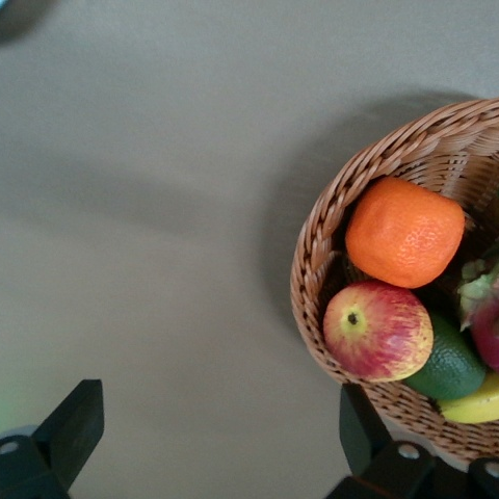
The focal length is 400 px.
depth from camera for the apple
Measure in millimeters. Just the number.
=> 256
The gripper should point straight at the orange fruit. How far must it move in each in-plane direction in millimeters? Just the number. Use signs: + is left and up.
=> -107, +69
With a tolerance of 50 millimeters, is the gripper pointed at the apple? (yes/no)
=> no
